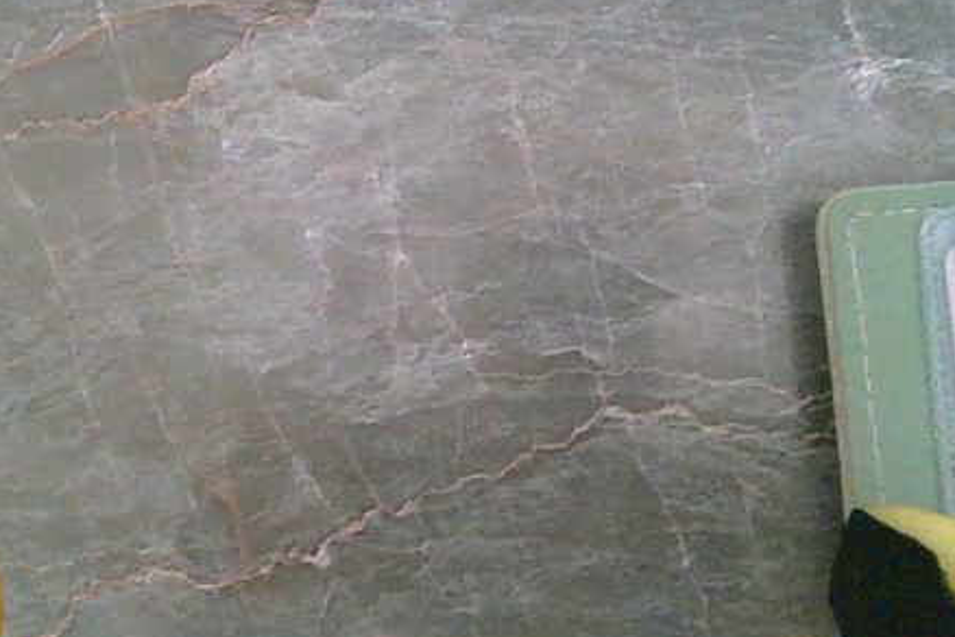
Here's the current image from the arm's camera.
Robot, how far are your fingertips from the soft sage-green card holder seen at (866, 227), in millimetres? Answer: Around 79 mm.
